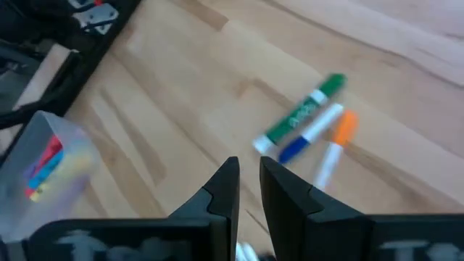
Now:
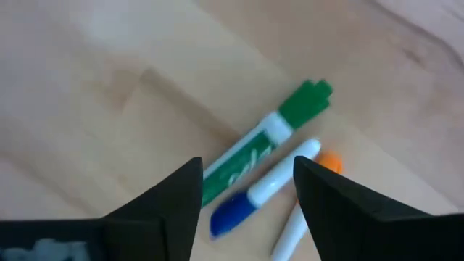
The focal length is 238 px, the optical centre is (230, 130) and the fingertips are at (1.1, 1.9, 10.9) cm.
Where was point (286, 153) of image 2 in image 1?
[324, 111]
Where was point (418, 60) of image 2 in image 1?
[394, 66]
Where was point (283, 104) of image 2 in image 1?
[321, 86]
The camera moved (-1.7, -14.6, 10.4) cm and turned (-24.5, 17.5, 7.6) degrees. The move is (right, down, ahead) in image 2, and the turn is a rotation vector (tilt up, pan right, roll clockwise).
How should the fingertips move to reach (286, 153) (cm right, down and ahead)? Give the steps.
Same point in image 1: (324, 111)
Lens distortion: small
With the camera's turn undone = (324, 111) rotated by (24.5, -17.5, -7.6) degrees = (243, -6)
Parallax in y = -6 - 153 = -159 px
Pixels from centre = -6 - 130 = -136 px
Depth = (focal length · move down - pixels from centre · move ahead) / parallax = (238 · (-14.6) - (-136) · 10.4) / (-159) = (-3474.8 - (-1414.4)) / (-159) = -2060.4 / (-159) = 13.0 cm
Right of the camera = (x - centre x) · depth / focal length = (286 - 230) · 13.0 / 238 = 3.1 cm
Down from the camera = (y - centre y) · depth / focal length = (153 - 130) · 13.0 / 238 = 1.3 cm
Offset = (right, down, depth) - fingertips = (3.1, 1.3, 13.0) - (1.1, 1.9, 10.9) = (2.0, -0.6, 2.1) cm
Between the fingers? no
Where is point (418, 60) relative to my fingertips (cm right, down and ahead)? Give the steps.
Same point in image 1: (394, 66)
Lens distortion: small
With the camera's turn undone = (394, 66) rotated by (24.5, -17.5, -7.6) degrees = (311, -64)
Parallax in y = -64 - 60 = -124 px
Pixels from centre = -64 - 130 = -194 px
Depth = (focal length · move down - pixels from centre · move ahead) / parallax = (238 · (-14.6) - (-194) · 10.4) / (-124) = (-3474.8 - (-2017.6)) / (-124) = -1457.2 / (-124) = 11.8 cm
Right of the camera ≈ 9.5 cm
Down from the camera ≈ -3.5 cm
Offset = (right, down, depth) - fingertips = (9.5, -3.5, 11.8) - (1.1, 1.9, 10.9) = (8.4, -5.4, 0.9) cm
Between the fingers? no
